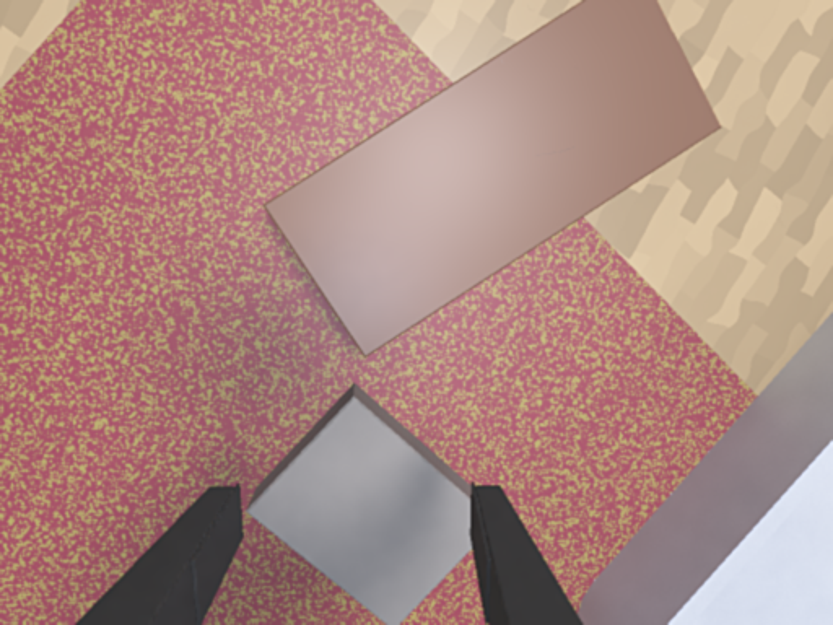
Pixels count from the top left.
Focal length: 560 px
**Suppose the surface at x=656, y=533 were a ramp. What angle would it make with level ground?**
90°

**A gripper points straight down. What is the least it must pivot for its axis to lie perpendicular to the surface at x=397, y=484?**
0°

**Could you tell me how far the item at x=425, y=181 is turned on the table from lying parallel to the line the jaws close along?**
32°

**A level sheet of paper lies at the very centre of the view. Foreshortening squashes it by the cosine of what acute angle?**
9°

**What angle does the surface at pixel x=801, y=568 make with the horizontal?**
0°

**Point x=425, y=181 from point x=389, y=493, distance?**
12 cm

